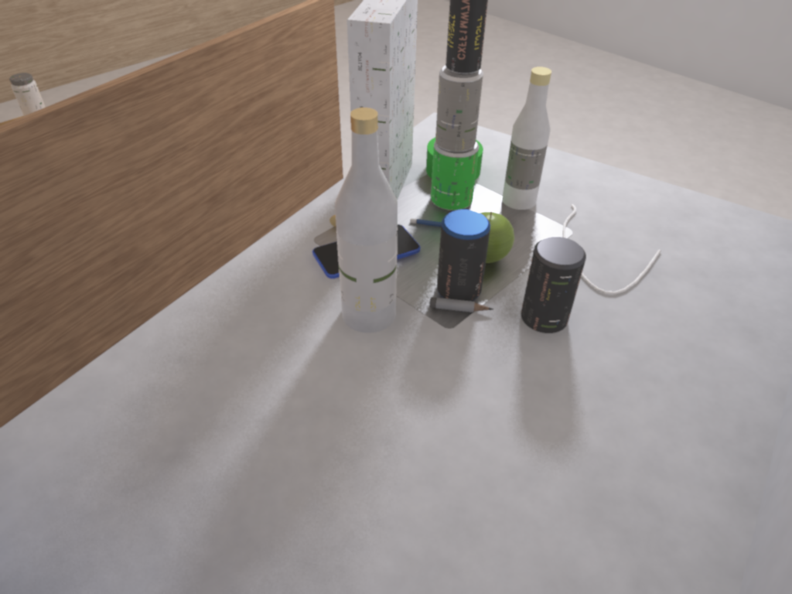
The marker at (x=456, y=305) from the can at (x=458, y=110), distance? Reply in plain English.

Between the marker at (x=456, y=305) and the can at (x=458, y=110), the distance is 11.9 inches.

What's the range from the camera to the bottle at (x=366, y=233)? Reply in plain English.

The distance from the camera to the bottle at (x=366, y=233) is 28.6 inches.

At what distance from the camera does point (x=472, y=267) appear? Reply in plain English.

The estimated depth of point (x=472, y=267) from the camera is 33.0 inches.

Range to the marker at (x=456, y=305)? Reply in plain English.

The z-distance from the camera to the marker at (x=456, y=305) is 34.1 inches.

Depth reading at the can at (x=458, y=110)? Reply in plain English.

Along the camera's viewing axis, the can at (x=458, y=110) is 36.8 inches out.

